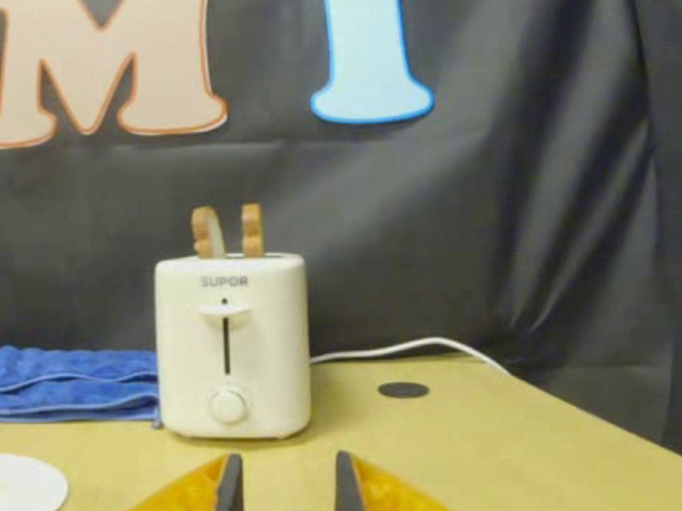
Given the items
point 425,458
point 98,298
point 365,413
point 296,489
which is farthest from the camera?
point 98,298

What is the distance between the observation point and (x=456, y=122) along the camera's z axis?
2.343 ft

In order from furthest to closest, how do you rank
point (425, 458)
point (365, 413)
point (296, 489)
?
point (365, 413)
point (425, 458)
point (296, 489)

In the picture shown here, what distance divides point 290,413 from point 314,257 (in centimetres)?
32.5

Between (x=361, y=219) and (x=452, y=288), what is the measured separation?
17.4cm

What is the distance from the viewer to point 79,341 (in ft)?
2.287

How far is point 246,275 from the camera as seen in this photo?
1.358ft

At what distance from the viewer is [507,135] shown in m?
0.711

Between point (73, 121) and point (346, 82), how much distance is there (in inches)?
15.97

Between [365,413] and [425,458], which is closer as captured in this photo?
[425,458]

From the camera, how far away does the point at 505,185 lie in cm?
72.0

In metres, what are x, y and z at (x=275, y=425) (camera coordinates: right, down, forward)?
(-0.054, 0.166, 0.418)

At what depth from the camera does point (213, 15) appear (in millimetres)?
678

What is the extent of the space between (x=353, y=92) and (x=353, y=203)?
18.4 cm

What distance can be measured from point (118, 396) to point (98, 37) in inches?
22.68

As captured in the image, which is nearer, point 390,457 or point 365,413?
point 390,457

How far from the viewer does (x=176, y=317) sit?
414mm

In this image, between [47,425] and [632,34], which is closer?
[47,425]

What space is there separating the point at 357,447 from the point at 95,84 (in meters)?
0.643

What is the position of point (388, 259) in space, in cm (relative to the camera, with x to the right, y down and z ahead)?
(6.7, 0.6, 71.7)

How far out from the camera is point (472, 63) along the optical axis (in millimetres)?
713

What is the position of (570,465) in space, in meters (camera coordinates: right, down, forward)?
(0.181, 0.183, 0.342)

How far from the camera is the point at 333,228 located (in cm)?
71.5
